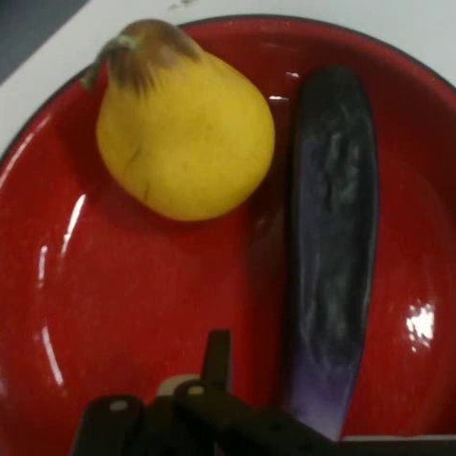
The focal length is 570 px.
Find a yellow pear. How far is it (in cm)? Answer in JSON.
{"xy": [186, 133], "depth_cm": 22.5}
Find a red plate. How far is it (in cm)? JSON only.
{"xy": [115, 285], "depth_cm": 26.3}
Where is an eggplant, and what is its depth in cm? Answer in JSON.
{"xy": [333, 218], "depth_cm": 23.2}
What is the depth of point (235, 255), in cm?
26.7
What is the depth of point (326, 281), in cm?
22.6
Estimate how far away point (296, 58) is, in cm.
27.5
